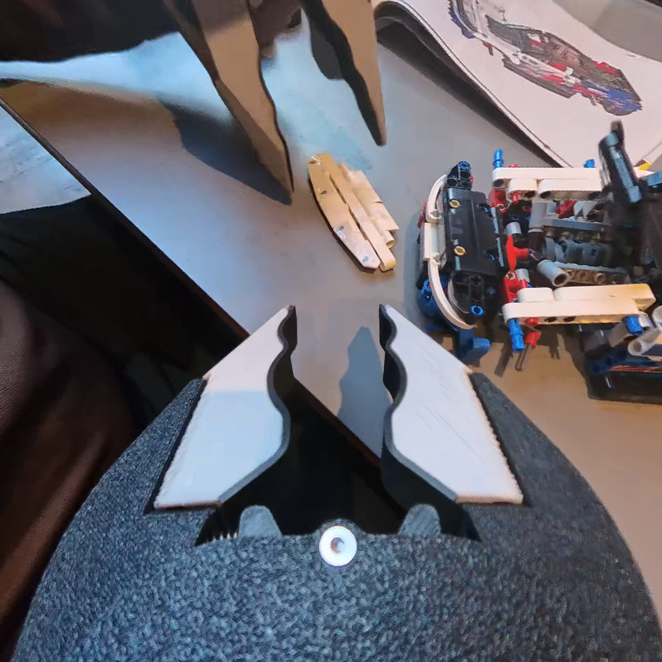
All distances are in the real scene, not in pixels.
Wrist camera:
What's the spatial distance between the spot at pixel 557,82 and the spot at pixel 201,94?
304 mm.
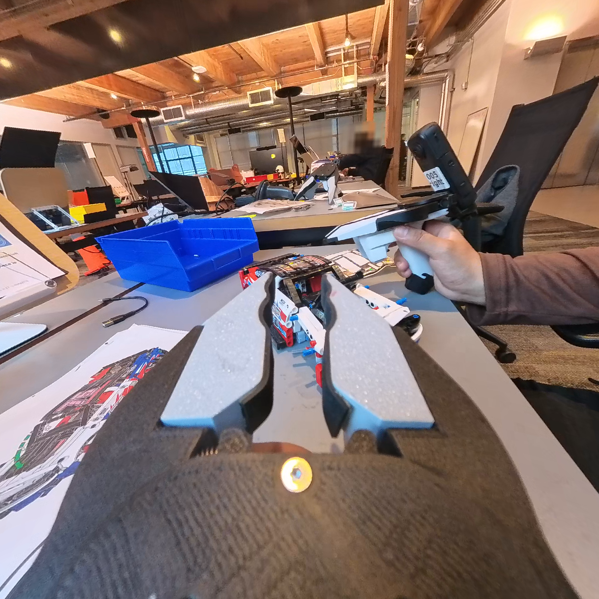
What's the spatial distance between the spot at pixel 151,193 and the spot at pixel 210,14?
2301 mm.
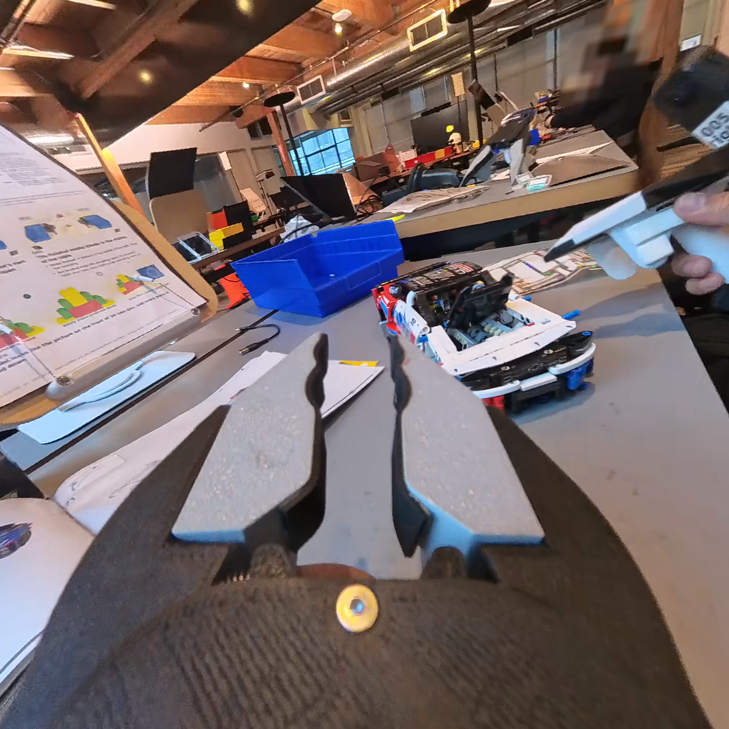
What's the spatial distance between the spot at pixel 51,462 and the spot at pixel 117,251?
296 mm.
